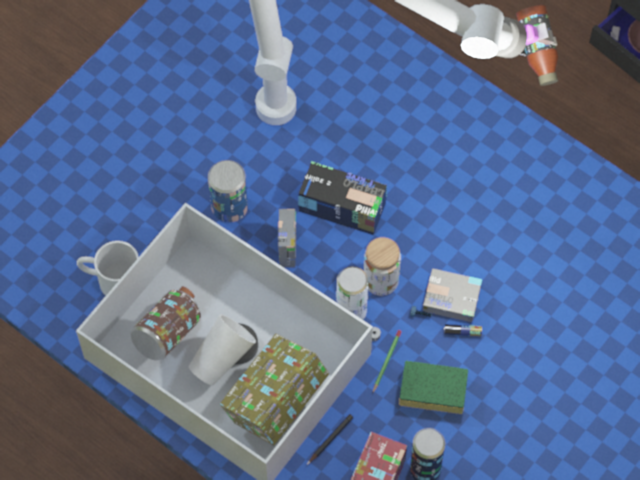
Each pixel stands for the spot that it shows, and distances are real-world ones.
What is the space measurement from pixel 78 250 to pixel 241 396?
0.448 metres

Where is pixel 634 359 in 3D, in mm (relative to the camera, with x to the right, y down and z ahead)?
(548, 208, 3236)

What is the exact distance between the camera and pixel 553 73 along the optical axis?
308.9 centimetres

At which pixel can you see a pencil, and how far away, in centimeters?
(387, 359), 322.9 centimeters

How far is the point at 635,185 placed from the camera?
3386 millimetres

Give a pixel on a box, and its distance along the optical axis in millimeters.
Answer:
(287, 238), 3243 millimeters

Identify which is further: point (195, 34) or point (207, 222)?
point (195, 34)

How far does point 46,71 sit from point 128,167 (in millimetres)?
992

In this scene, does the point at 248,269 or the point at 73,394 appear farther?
the point at 73,394

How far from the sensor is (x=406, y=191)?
11.097 feet

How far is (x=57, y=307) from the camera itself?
3.282 m

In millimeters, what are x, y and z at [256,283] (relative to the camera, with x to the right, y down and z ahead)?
(-113, 77, 3298)

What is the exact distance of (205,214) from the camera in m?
3.363

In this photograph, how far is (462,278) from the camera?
3.275m

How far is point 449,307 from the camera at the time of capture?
3250 millimetres

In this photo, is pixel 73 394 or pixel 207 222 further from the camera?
pixel 73 394

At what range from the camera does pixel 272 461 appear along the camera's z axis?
3058mm

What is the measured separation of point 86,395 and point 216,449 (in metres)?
0.871

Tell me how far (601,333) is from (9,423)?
1356 mm
